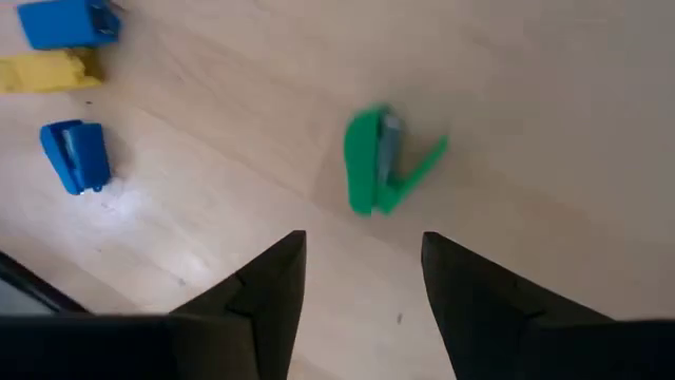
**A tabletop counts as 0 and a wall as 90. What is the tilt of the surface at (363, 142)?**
9 deg

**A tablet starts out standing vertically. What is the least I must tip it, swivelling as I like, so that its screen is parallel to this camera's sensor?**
59 deg

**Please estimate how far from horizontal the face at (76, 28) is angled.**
17 deg

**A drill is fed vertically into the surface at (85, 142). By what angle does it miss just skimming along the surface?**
3 deg

